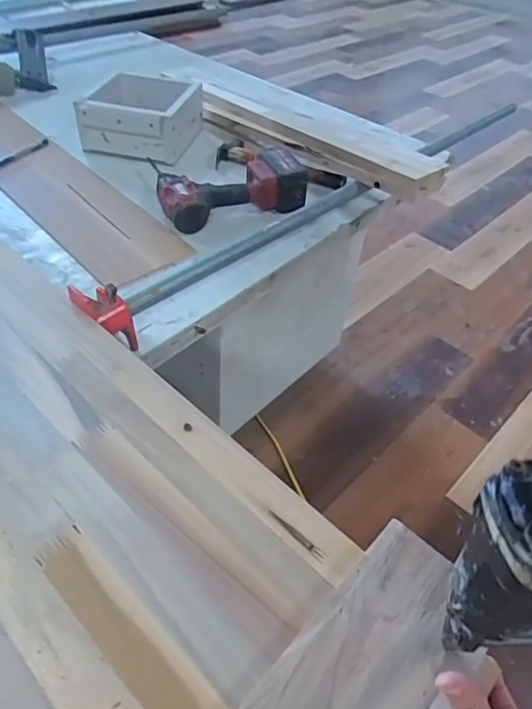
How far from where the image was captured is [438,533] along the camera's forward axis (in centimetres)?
128.2

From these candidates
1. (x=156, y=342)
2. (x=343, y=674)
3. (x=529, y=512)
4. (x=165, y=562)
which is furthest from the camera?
(x=156, y=342)

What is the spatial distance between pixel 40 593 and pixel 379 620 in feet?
0.802

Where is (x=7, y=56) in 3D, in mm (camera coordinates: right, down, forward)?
(-611, -706, 1187)

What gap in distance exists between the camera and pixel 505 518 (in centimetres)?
23.3

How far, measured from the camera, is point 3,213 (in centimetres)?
84.5

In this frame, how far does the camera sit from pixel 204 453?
1.514 feet

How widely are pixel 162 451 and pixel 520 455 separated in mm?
1302

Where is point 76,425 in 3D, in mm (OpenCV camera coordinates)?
(-178, 67, 472)

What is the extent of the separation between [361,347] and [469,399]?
0.371 meters

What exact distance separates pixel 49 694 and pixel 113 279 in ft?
1.808

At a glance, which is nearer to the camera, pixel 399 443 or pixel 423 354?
pixel 399 443

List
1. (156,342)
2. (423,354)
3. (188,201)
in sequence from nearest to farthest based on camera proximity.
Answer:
(156,342) < (188,201) < (423,354)

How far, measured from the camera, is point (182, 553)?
39.8 centimetres

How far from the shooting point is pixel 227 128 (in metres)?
1.071

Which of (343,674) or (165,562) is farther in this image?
(165,562)

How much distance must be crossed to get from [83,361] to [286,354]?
95.6cm

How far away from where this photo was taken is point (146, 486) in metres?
0.433

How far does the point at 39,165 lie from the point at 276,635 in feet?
2.986

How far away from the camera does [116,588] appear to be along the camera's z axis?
0.376 metres

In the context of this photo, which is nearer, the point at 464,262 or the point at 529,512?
the point at 529,512

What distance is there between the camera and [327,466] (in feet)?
4.609

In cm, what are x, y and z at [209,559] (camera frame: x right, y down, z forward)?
(-4.4, 16.2, 39.7)
